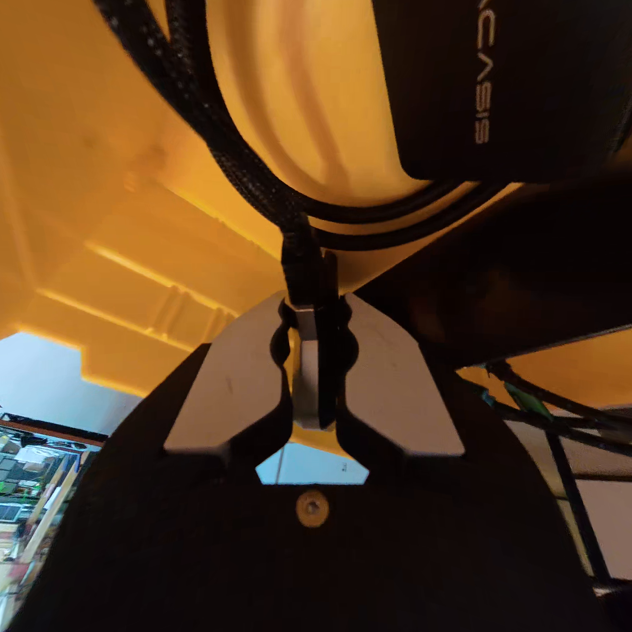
Please tell me the depth of the spot at (320, 391) as seen from the camera. Answer in centimetres. Reply in plain English.
The distance between the lens and the spot at (320, 391) is 11.0 cm.
Which is the more distant of the spot at (562, 242) and the spot at (9, 478)? Reply in plain English.
In terms of distance to the camera, between the spot at (562, 242) and the spot at (9, 478) the larger belongs to the spot at (9, 478).
Find the depth of the spot at (442, 23). Answer in centimetres. Reply in plain English.
Relative to the camera, the spot at (442, 23) sits at a depth of 7.0 cm.
What's the 3D distance the spot at (9, 478) to the spot at (495, 440) in centimetres? Reply in plain English.
From the spot at (9, 478) to the spot at (495, 440) it is 683.1 cm.
how far the spot at (77, 422) from the spot at (562, 242)
Answer in centimetres. Reply in plain English.
The actual distance between the spot at (77, 422) and the spot at (562, 242) is close to 127.9 cm.
Looking at this photo, is the spot at (77, 422) or the spot at (495, 440) farther from where the picture was taken? Reply in plain English.
Checking the spot at (77, 422) against the spot at (495, 440), the farther from the camera turns out to be the spot at (77, 422).
From the camera's point of view, is the spot at (342, 277) more than 40 cm away?
No.
